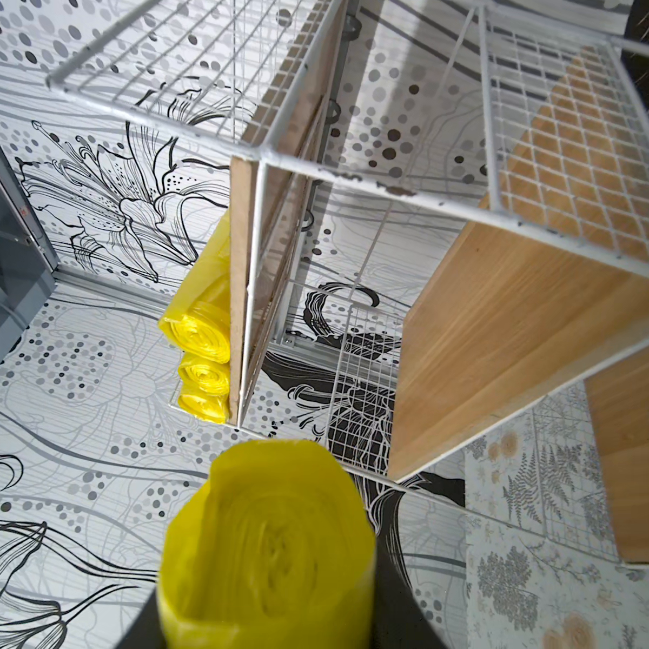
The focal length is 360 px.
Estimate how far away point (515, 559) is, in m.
0.50
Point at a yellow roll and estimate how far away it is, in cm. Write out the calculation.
Location: (258, 557)
Endpoints: (165, 544), (374, 544)
Span in pixels = 374 - 165 = 209 px
Physical span ≈ 3.9 cm
Depth = focal length · physical span / span in pixels = 360 · 3.9 / 209 = 6.7 cm
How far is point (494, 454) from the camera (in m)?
0.60
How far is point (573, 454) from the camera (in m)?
0.45
